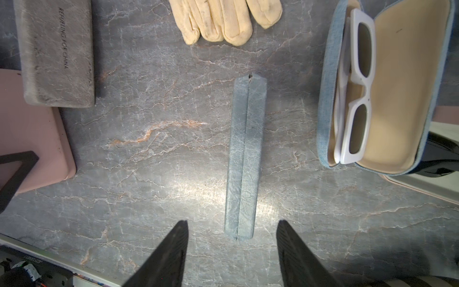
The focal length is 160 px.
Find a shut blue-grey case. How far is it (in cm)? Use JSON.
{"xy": [244, 153], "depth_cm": 16.2}
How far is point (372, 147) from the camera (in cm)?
18.2
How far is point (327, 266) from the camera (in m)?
0.226
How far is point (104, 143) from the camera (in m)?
0.268
